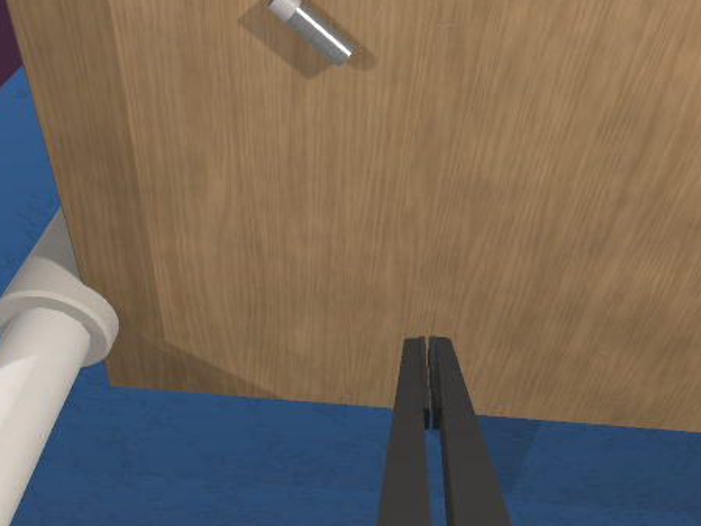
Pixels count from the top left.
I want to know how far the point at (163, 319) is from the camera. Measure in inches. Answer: 21.1
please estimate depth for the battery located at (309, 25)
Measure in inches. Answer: 13.8
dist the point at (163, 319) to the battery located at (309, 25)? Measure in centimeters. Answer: 28.5
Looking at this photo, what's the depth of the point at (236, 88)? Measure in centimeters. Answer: 39.3
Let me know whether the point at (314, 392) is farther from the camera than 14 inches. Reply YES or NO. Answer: YES.
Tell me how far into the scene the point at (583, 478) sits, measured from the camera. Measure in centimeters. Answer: 185.6
